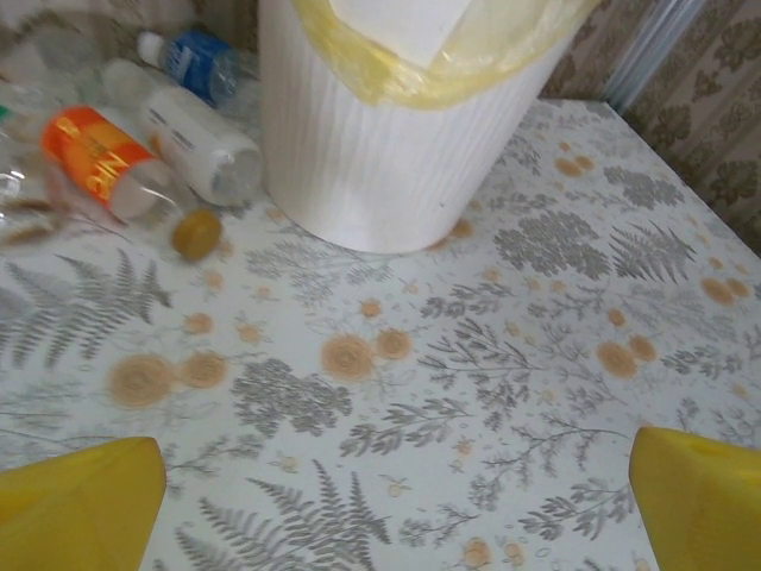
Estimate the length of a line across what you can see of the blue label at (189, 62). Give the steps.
Real size ≈ 5.2 cm
Edges: (167, 55), (213, 71)
Apparent size = √((213 − 167)² + (71 − 55)²) = 49 px
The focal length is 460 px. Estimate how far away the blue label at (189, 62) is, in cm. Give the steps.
Distance from the camera = focal length × real size ÷ apparent size = 460 × 5.2 ÷ 49 = 48.8 cm
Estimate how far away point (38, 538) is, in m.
0.064
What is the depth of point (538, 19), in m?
0.267
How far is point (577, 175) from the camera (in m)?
0.630
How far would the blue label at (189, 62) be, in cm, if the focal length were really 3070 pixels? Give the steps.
Distance from the camera = focal length × real size ÷ apparent size = 3070 × 5.2 ÷ 49 = 325.8 cm
